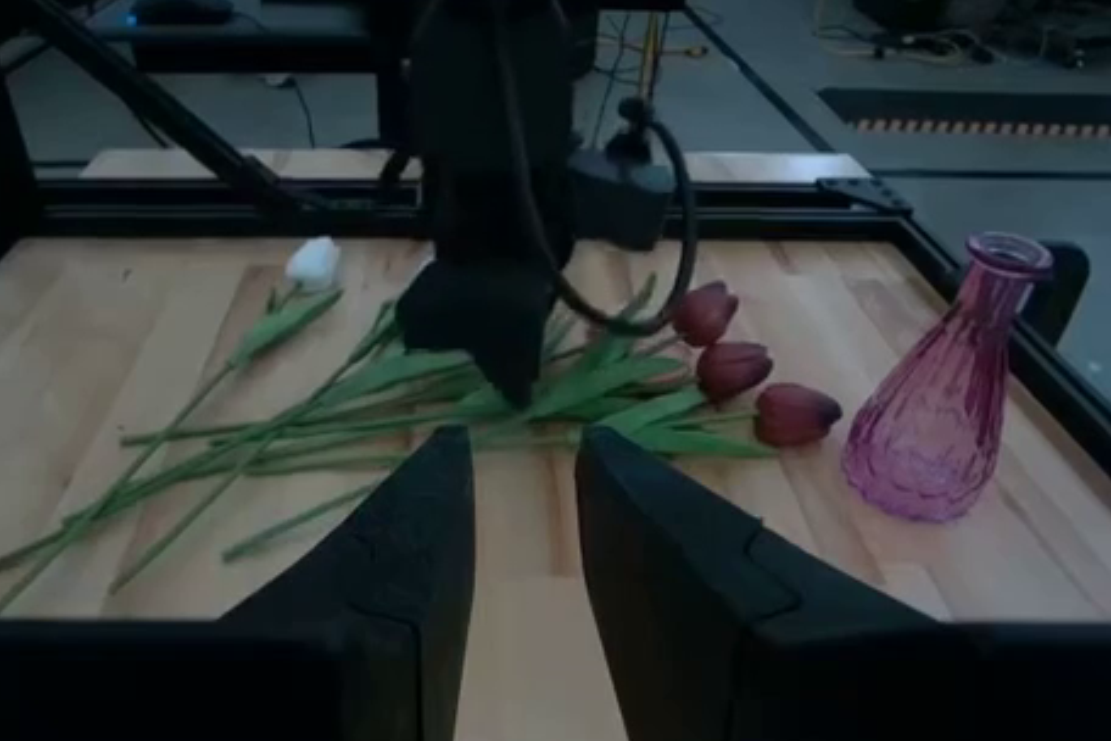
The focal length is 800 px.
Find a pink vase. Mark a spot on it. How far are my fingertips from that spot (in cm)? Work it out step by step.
Where the fingertips would meet: pixel (533, 457), depth ≈ 10.9 cm
Pink vase: pixel (956, 379), depth ≈ 38.0 cm
Forward = object depth − fingertip depth = 38.0 − 10.9 = 27.1 cm
Right of the fingertips ≈ 23.1 cm
Down from the fingertips ≈ 0.9 cm
Straight-line distance = √(forward² + right² + down²) = √(27.1² + 23.1² + 0.9²) = 35.6 cm
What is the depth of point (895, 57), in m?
3.720
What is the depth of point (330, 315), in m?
0.554
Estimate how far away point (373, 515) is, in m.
0.077
